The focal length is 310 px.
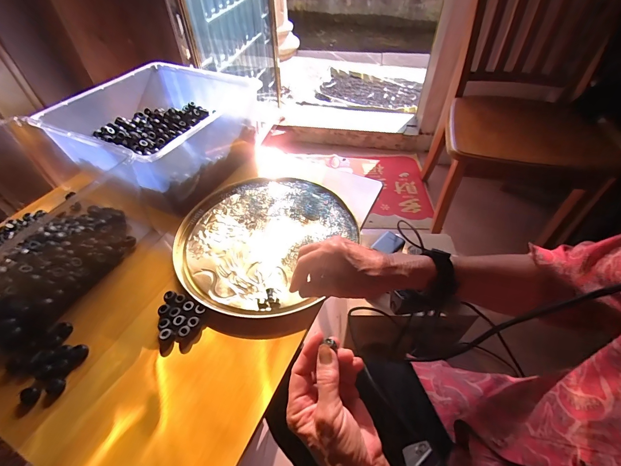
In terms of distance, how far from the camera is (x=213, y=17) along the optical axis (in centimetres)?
91.1

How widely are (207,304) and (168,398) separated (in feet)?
0.379

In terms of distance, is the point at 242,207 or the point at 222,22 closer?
the point at 242,207

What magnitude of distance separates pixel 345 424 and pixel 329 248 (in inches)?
6.75

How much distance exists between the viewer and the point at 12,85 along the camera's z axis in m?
0.601

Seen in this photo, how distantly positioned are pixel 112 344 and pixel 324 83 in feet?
7.162

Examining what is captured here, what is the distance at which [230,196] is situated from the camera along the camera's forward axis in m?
0.585

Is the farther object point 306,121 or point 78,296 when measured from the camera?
point 306,121

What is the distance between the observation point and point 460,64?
1.264 metres

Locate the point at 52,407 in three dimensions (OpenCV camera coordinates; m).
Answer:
(-0.295, 0.200, 0.353)

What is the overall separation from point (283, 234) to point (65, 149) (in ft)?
1.398

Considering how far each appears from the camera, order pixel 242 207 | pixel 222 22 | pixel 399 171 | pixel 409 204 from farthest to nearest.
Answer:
1. pixel 399 171
2. pixel 409 204
3. pixel 222 22
4. pixel 242 207

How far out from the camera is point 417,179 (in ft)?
4.600

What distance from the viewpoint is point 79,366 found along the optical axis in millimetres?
381

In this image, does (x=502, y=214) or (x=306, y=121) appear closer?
(x=502, y=214)

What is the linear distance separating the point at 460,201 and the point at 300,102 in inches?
47.18

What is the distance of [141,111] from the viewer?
702mm

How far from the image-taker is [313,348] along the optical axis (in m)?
0.319

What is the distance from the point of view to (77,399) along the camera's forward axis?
36.0 centimetres

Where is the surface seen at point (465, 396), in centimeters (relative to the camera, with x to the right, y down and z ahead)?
(21.1, 22.3, 42.0)

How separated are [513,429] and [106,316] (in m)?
0.521

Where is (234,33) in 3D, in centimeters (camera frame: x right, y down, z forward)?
(-26.0, -68.8, 106.5)

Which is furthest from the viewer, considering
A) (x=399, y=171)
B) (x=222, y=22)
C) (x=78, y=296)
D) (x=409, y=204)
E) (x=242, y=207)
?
(x=399, y=171)
